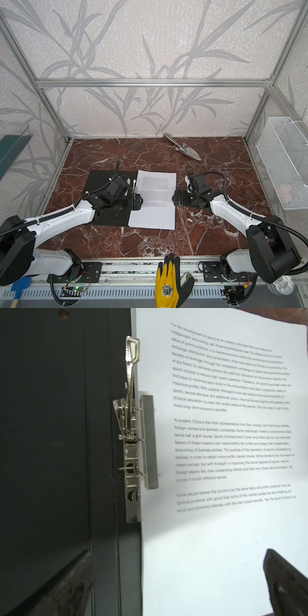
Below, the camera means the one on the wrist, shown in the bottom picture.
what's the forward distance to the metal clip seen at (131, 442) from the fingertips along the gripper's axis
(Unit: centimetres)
Approximately 8.0 centimetres.
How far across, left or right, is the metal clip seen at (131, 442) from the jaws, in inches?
1.5 inches left.
